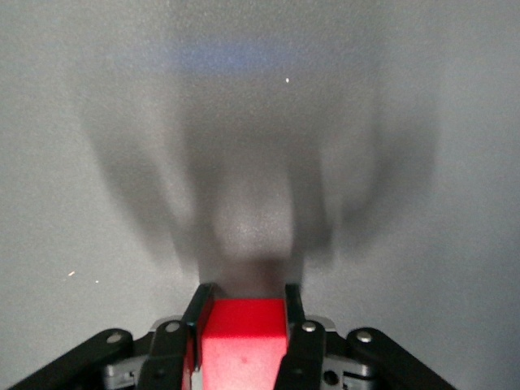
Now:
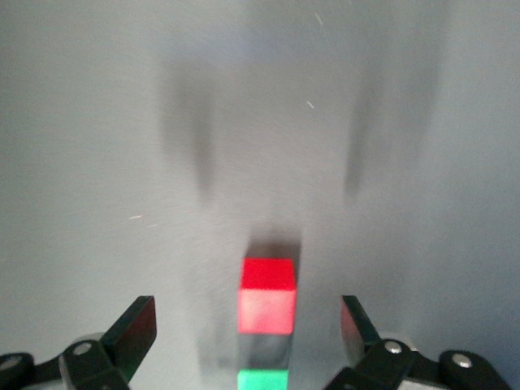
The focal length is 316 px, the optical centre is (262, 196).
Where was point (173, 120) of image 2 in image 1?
[80, 132]
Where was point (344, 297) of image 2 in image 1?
on the gripper
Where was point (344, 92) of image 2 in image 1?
[337, 45]
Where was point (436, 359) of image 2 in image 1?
on the gripper
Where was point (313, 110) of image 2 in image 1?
[291, 83]
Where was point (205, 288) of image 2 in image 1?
hidden
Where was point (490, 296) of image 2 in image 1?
out of view
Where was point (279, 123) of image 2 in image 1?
[242, 110]
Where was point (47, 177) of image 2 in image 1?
out of view
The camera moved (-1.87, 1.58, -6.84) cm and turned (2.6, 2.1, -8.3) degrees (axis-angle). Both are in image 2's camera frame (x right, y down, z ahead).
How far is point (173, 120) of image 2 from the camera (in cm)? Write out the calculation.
Same point in image 1: (80, 132)
Lens distortion: small
Without the rotation = (80, 132) rotated by (-2.6, -2.1, 8.3) degrees = (77, 119)
Parallax in x = 77 − 173 = -96 px
Pixels from centre = 77 − 262 = -185 px
Depth = (focal length × move right − pixels from centre × move ahead) / parallax = (316 × (-1.87) − (-185) × (-6.84)) / (-96) = (-590.92 − 1265.4) / (-96) = -1856.32 / (-96) = 19.3 cm
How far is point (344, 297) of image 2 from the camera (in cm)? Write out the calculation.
Same point in image 1: it moves with the camera, so can't triangulate
Estimated depth ≈ 14.4 cm
